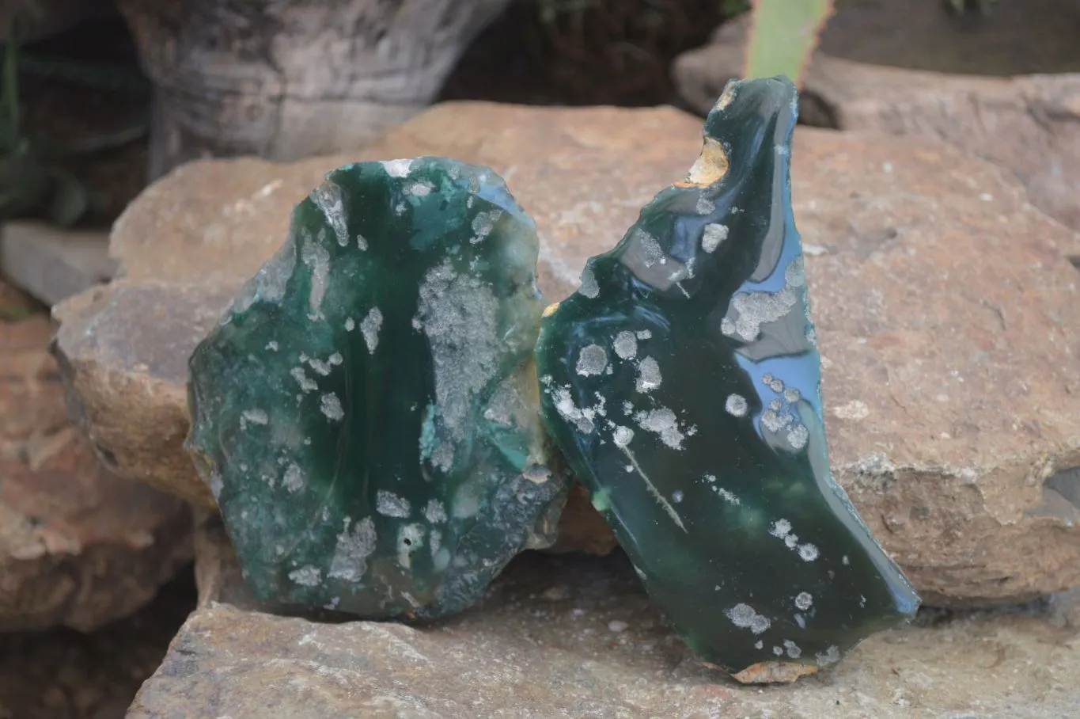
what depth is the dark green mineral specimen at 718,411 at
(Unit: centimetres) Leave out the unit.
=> 35.3
